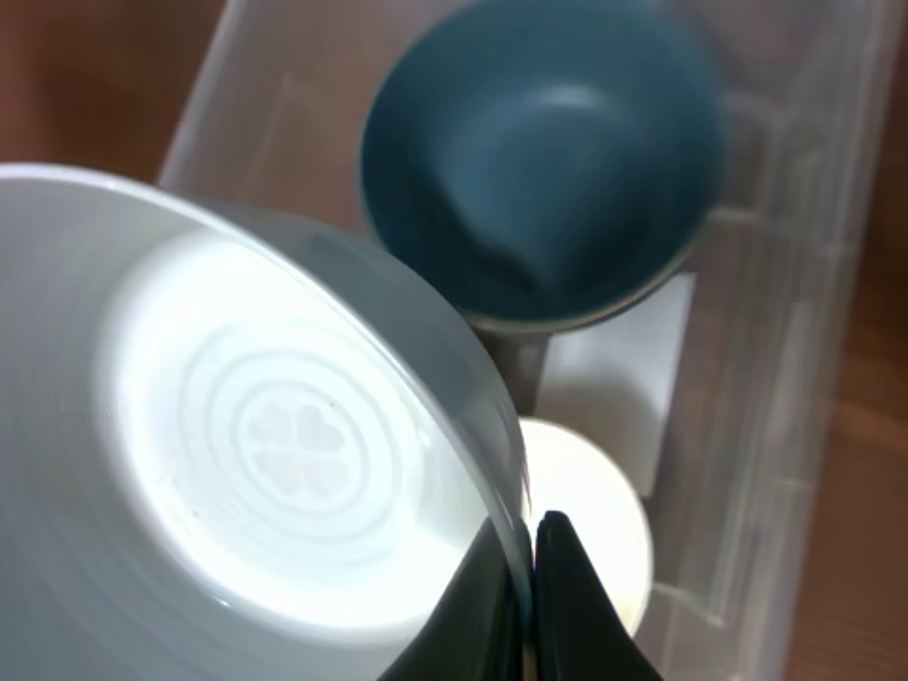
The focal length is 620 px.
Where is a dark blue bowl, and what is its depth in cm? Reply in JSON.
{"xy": [545, 135], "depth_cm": 33.1}
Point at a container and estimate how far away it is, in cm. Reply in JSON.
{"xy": [305, 53], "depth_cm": 42.2}
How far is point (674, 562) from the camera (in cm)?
31.5
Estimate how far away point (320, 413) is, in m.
0.12
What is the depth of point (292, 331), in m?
0.12
